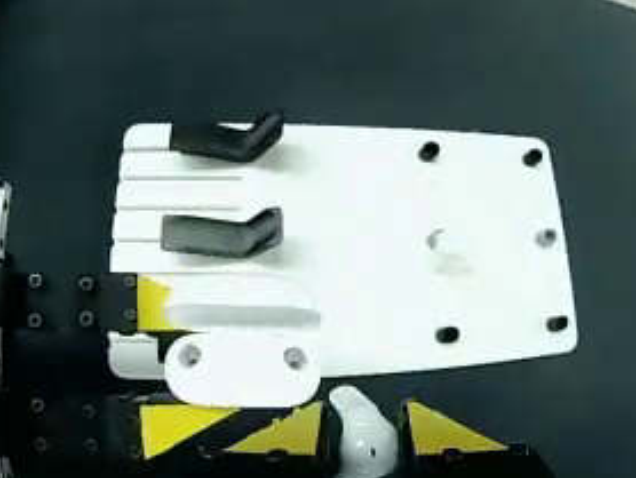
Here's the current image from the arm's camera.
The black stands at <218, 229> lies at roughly 26 cm from the camera.
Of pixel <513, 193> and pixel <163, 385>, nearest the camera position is pixel <163, 385>.
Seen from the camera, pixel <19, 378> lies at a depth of 25 cm.
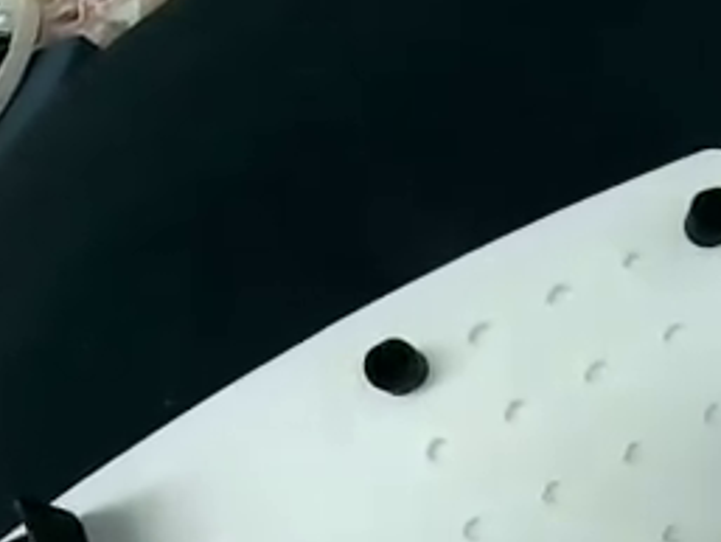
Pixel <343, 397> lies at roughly 14 cm from the camera.
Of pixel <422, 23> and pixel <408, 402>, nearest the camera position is pixel <408, 402>.
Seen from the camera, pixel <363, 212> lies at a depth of 16 cm.
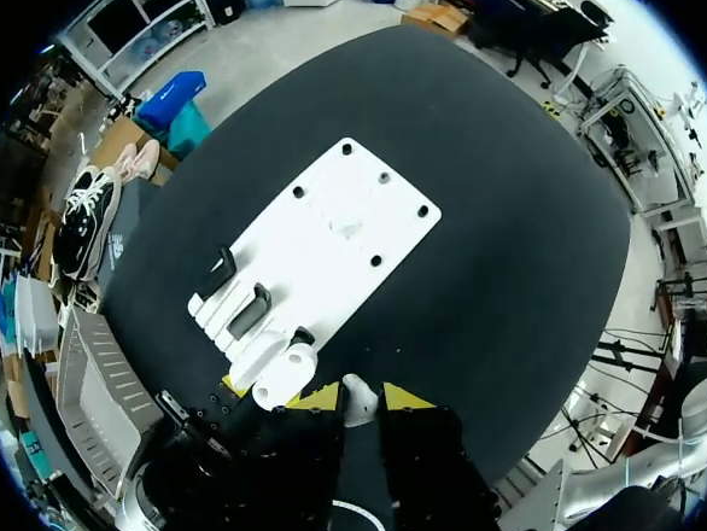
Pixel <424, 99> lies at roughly 32 cm from the camera.
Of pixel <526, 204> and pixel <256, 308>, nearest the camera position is pixel <256, 308>.
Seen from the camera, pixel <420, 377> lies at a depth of 27 cm.
